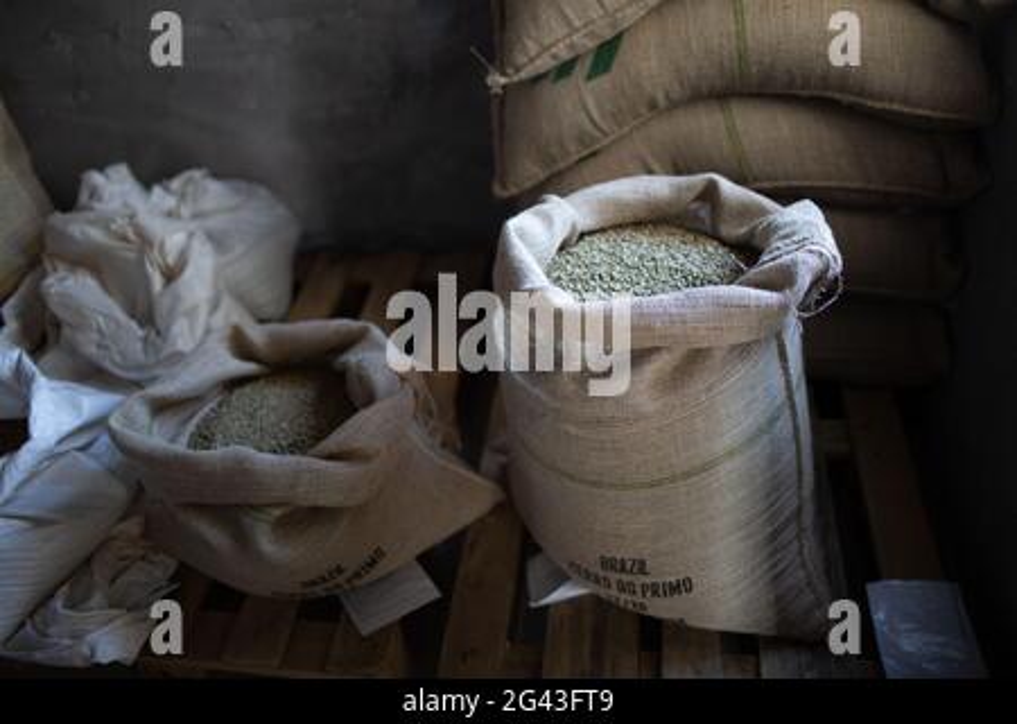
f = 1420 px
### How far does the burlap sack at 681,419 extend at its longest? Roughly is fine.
about 2 feet

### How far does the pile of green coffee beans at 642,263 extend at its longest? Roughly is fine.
about 1 foot

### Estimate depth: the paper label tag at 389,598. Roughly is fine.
about 8 feet

